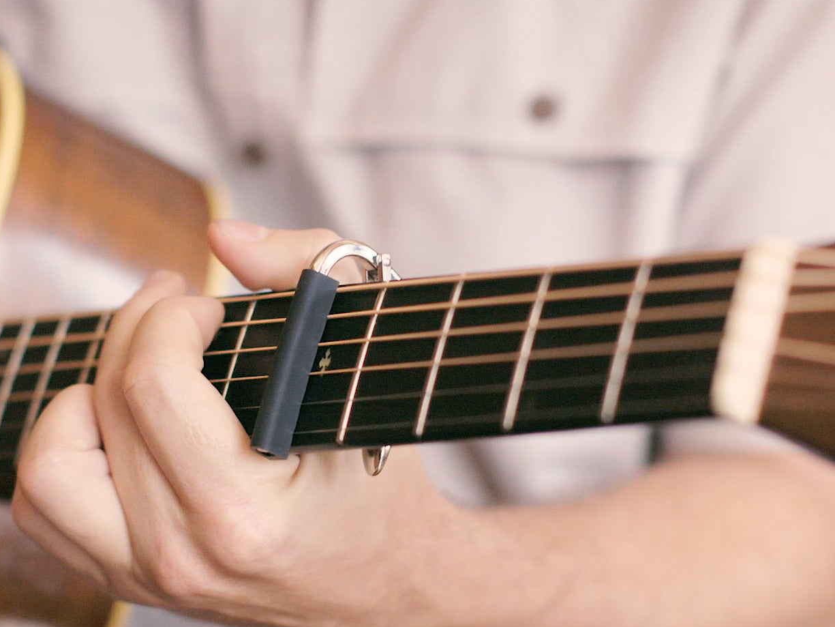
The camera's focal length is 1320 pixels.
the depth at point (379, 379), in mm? It's roughly 384 mm from the lens.
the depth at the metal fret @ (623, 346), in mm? It's roughly 348 mm from the lens.
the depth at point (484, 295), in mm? It's roughly 379 mm from the lens.
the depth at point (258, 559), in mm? It's roughly 405 mm from the lens.
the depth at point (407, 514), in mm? It's roughly 440 mm from the lens.
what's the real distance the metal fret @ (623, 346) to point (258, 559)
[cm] Around 13 cm.
